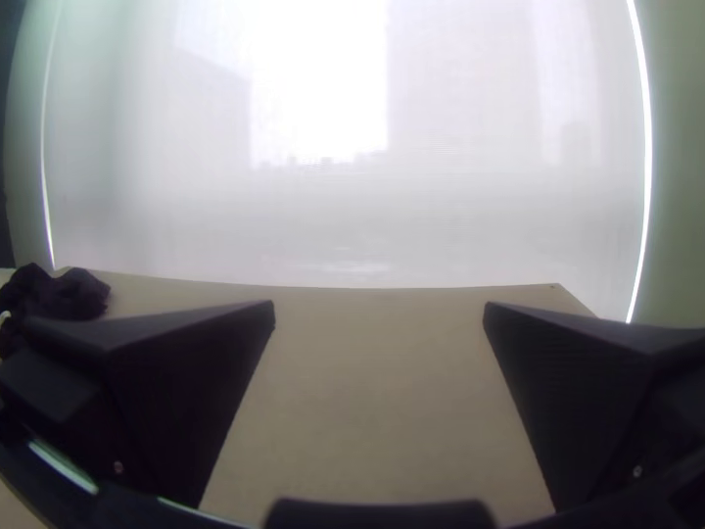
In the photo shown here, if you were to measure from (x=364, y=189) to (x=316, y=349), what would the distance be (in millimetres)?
361

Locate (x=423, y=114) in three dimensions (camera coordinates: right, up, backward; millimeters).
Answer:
(133, 284, -584)

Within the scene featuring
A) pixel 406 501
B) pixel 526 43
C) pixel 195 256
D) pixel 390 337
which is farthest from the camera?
pixel 195 256

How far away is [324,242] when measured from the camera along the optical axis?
692 mm

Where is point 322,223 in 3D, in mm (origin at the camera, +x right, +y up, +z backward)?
(-61, 82, -681)

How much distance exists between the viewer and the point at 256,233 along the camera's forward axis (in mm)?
713

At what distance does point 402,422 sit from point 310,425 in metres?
0.079

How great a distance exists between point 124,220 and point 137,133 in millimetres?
239

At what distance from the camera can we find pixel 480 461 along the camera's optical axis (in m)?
0.209

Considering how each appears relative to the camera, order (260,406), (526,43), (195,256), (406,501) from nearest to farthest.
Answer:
(406,501), (260,406), (526,43), (195,256)

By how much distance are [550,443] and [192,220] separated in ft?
2.639

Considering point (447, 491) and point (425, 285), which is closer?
point (447, 491)

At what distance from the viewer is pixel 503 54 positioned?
518 mm

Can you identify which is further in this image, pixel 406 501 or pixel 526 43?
pixel 526 43

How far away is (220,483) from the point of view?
7.80 inches

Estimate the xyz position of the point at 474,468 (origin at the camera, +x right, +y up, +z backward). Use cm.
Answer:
(8.5, -15.4, -20.4)

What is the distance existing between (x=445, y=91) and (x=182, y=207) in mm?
638

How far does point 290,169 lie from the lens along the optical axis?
0.658 m

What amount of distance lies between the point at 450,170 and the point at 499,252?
0.195m

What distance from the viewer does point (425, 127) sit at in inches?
23.29

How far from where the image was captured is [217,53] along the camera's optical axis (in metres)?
0.605

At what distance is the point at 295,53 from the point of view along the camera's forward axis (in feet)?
1.912

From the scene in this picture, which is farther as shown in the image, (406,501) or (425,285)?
(425,285)
